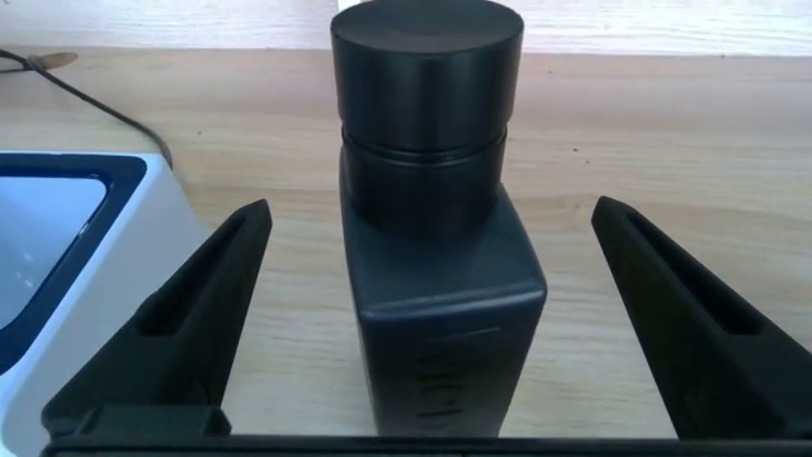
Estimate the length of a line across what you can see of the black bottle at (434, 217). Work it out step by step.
True span: about 3.4 cm
Opposite edges: (344, 226), (513, 211)
Span in pixels = sqrt((513 - 344)^2 + (226 - 211)^2) = 170 px
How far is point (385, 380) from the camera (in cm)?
8.1
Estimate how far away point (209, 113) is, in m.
0.312
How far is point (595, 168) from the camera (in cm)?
24.4
